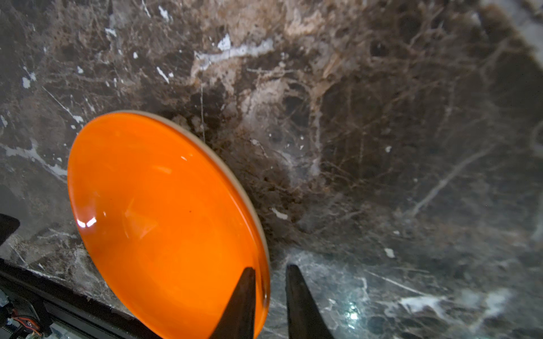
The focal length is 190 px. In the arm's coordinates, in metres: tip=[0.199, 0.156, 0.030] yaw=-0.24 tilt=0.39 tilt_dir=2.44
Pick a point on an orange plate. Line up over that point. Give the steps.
Orange plate: at (164, 223)
Going straight down, the gripper lands at: (269, 276)
Offset right in the image ≈ -0.083 m
Offset up in the image ≈ 0.002 m
Image right, in the arm's axes = (cos(yaw), sin(yaw)) = (cos(-0.24), sin(-0.24)) = (0.971, -0.238)
Image up, in the arm's axes = (-sin(yaw), cos(yaw)) = (0.238, 0.971)
Move = offset right · image right + offset up · image up = -0.083 · (0.971, -0.238) + 0.002 · (0.238, 0.971) = (-0.080, 0.022) m
Goal = tip + move = (0.199, 0.156) + (-0.080, 0.022) = (0.119, 0.178) m
Distance to move = √((-0.080)² + 0.022²) = 0.083 m
Lined up already (within 0.02 m)? 0.083 ≥ 0.02, so no
